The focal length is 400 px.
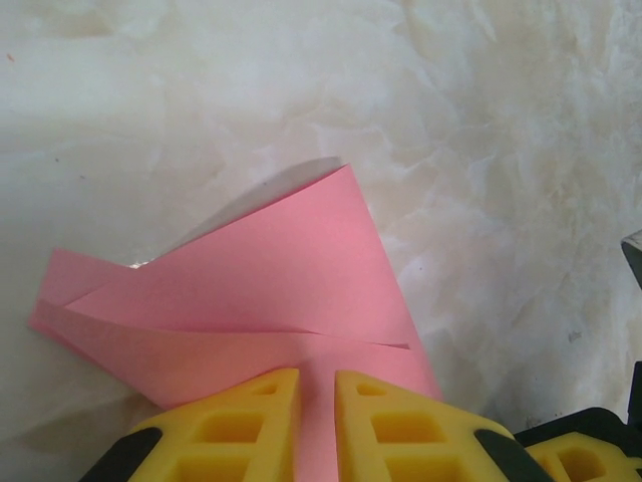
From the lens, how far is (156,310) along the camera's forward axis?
3.14 inches

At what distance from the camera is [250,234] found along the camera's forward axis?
0.301 ft

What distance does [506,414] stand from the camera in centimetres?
15.3

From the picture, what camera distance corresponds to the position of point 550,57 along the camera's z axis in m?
0.191

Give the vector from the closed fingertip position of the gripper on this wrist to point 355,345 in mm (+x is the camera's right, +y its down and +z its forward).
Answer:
(10, -6, 15)

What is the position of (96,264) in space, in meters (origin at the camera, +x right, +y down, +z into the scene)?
(-0.041, 0.004, 0.074)

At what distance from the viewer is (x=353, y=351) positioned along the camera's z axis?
0.355ft

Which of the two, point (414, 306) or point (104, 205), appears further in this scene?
point (414, 306)

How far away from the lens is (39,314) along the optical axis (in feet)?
0.226

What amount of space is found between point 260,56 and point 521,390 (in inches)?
6.22

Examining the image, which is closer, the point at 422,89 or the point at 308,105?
the point at 308,105

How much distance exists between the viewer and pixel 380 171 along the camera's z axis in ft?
0.392

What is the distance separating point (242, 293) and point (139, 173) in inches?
1.32

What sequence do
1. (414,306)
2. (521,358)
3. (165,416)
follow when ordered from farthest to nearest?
(521,358) > (414,306) > (165,416)

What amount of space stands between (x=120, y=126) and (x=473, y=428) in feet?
0.280

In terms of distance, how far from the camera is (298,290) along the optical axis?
0.324 feet

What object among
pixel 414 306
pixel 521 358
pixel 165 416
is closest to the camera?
pixel 165 416

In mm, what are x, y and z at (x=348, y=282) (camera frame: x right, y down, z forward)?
(9, 10, 108)

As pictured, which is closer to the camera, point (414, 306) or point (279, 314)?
point (279, 314)

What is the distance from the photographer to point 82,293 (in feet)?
0.238

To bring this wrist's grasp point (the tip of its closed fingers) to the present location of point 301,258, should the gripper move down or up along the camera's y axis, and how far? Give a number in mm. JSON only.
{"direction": "up", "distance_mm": 31}

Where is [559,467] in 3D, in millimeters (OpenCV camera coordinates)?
(68, 62, 109)

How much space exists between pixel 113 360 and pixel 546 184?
18.8 cm

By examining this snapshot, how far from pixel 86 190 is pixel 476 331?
0.132m

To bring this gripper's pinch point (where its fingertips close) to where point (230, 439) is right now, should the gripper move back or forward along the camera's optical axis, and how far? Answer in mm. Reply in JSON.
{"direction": "back", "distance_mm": 21}

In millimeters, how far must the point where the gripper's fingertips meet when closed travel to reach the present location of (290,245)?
35
